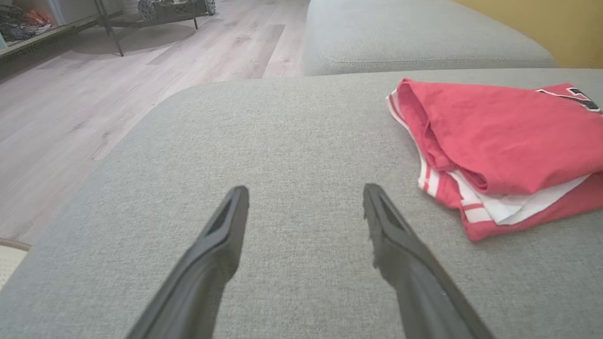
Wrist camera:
Operator: How do point (317, 335) and point (272, 27) compare, which is closer to the camera?
Robot: Point (317, 335).
Operator: Not the pixel distance, the real one: how far is point (342, 234) from point (330, 0) in cm?
Robot: 104.0cm.
Operator: Order point (330, 0) and point (401, 185) by distance to the camera: which is closest?
Robot: Point (401, 185).
Operator: distance from camera to point (412, 36) in cm?
Robot: 64.5cm.
Operator: What is the Euclidean distance between point (317, 335) and point (412, 36) in cm?
Robot: 66.7cm.
Operator: camera to point (547, 120) distance pls
In cm, please.
Robot: 23.6cm.
Operator: Roughly how far is point (547, 120) from point (401, 185) in the actual scene in cm?
Robot: 13.5cm.
